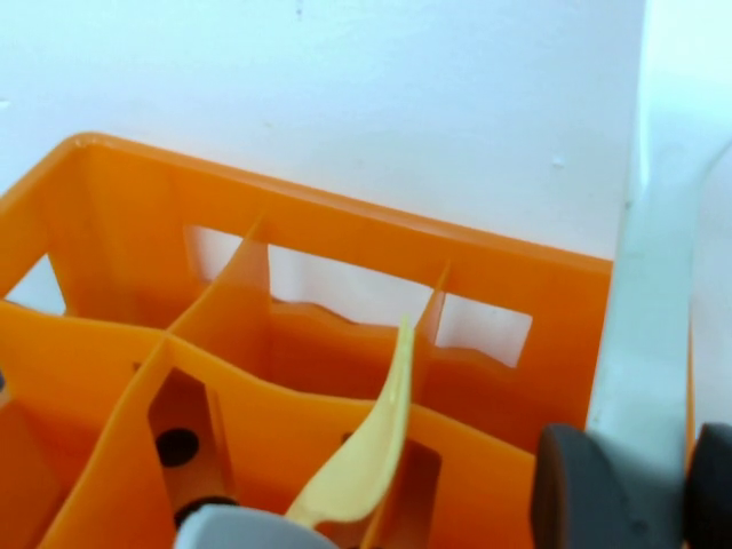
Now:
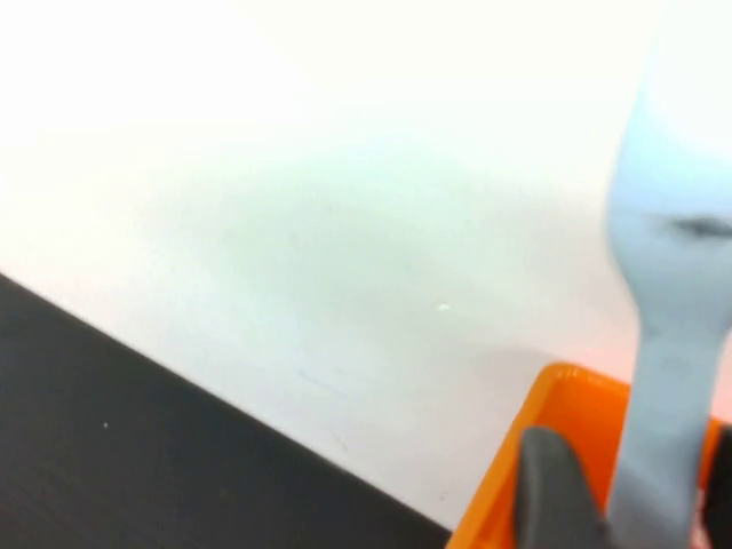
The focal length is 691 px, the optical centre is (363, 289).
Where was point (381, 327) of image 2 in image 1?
out of view
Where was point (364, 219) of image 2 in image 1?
out of view
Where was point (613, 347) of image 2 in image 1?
[142, 114]
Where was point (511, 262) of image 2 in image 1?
[33, 41]
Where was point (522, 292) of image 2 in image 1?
[54, 71]
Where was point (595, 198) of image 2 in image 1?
out of view
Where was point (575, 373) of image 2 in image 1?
[96, 139]
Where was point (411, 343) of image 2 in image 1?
out of view
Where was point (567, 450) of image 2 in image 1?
on the gripper
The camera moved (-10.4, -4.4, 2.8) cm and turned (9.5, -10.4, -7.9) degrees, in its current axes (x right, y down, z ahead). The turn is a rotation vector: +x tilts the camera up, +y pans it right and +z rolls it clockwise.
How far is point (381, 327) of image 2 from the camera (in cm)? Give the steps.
In image 1: out of view, so can't triangulate
Estimated depth ≈ 27.4 cm
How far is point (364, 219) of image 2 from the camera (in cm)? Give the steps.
In image 1: out of view, so can't triangulate
Estimated depth ≈ 25.3 cm
